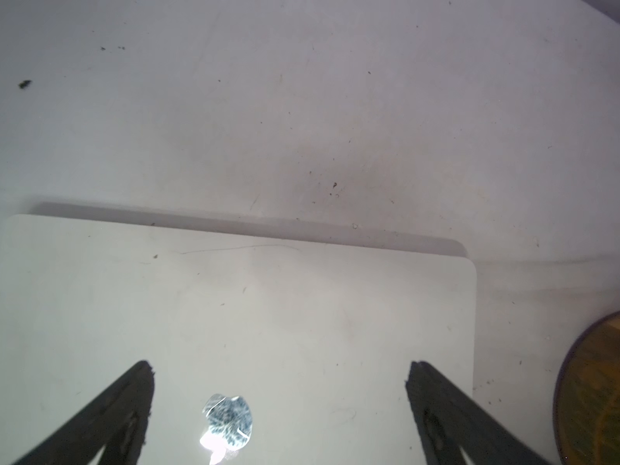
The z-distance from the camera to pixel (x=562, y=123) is 0.212 m.
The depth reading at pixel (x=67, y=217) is 0.158 m.
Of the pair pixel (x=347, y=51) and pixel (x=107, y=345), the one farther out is pixel (x=347, y=51).
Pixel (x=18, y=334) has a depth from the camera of 0.148 m.
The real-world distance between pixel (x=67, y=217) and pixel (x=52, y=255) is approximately 0.025 m.
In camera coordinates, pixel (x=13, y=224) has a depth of 0.153 m.
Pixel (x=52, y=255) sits 0.155 m from the camera.
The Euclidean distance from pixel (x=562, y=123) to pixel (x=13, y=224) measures 0.391 m.
